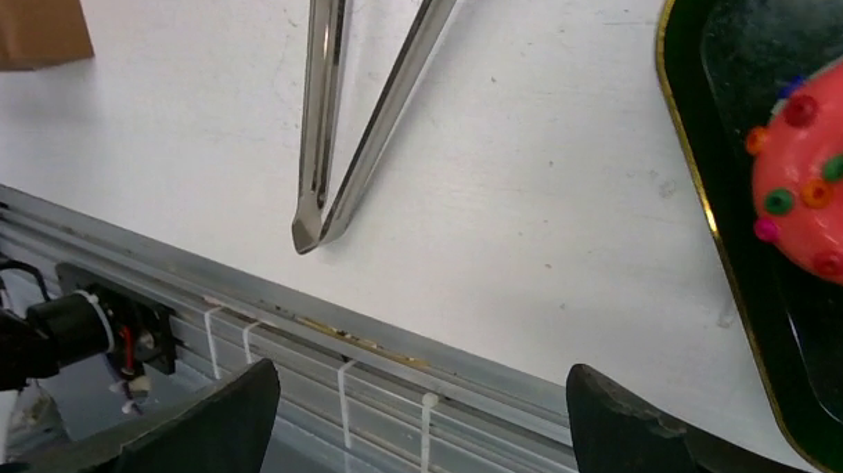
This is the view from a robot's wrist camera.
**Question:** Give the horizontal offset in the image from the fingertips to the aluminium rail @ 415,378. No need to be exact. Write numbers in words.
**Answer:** Left eleven millimetres.

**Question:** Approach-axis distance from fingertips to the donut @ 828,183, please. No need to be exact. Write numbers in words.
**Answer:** Forty millimetres.

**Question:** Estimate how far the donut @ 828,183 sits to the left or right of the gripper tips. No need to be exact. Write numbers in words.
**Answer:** Right one hundred eleven millimetres.

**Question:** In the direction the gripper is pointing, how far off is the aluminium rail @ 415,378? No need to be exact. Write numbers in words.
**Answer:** Ninety-five millimetres.

